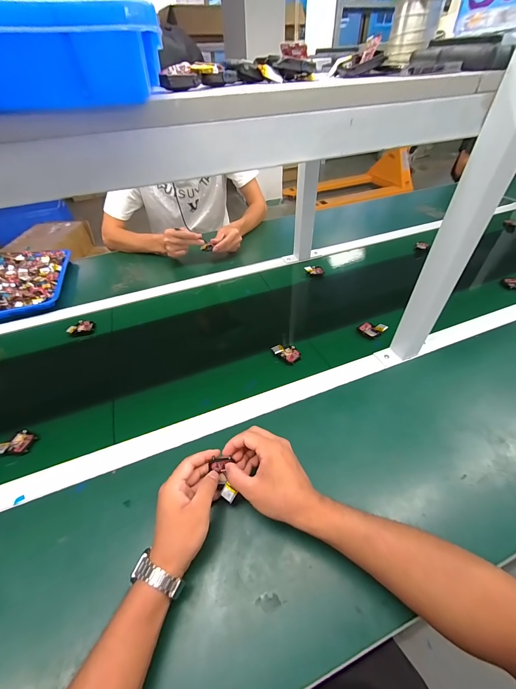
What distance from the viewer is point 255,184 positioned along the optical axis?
3.248ft

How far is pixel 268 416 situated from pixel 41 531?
352 millimetres

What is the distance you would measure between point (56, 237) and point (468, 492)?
241.4 centimetres

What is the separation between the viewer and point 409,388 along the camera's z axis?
0.499 meters

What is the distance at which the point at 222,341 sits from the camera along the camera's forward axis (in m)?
1.233

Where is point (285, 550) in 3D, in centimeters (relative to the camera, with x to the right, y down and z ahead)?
(3.5, 25.9, 35.6)

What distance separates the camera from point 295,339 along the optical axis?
1016 mm

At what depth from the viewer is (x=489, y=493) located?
0.384 m

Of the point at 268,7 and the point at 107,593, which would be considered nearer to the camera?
the point at 107,593

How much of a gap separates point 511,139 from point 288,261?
0.554 metres

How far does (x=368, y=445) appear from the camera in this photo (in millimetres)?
439

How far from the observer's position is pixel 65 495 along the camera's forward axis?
15.98 inches

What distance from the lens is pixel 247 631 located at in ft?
1.009

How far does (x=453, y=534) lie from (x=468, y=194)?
43.8cm

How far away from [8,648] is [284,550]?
0.315m

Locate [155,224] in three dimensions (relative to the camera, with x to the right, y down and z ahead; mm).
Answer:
(-367, -429, 1010)

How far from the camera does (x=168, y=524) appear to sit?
1.038 ft

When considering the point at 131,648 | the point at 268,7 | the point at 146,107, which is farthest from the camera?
the point at 268,7

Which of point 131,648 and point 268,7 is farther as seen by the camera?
point 268,7

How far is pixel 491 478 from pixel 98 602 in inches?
20.84

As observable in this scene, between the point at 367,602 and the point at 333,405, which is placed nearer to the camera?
the point at 367,602

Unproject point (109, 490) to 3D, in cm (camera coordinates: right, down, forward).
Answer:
(-21.6, 21.2, 41.0)

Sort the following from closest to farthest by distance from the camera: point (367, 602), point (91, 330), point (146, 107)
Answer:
point (146, 107) → point (367, 602) → point (91, 330)
